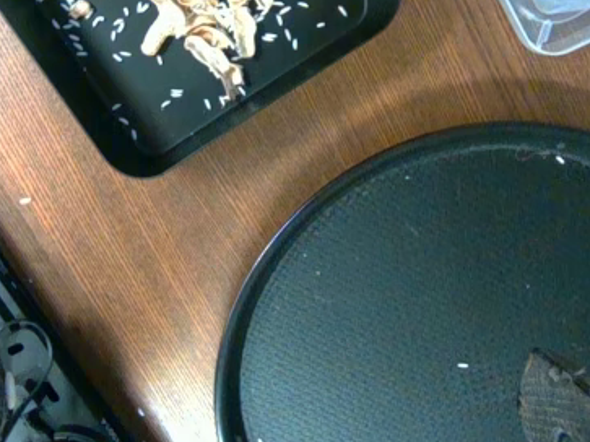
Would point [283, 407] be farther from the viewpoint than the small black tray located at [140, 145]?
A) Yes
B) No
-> A
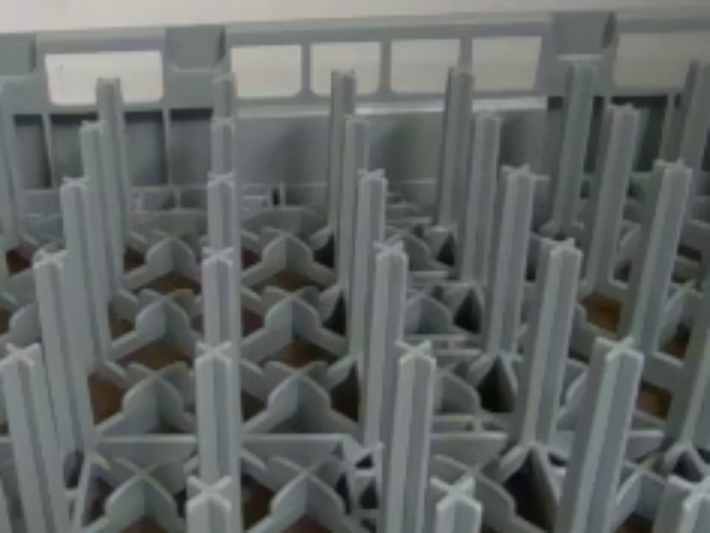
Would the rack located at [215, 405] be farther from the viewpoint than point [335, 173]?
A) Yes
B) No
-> B
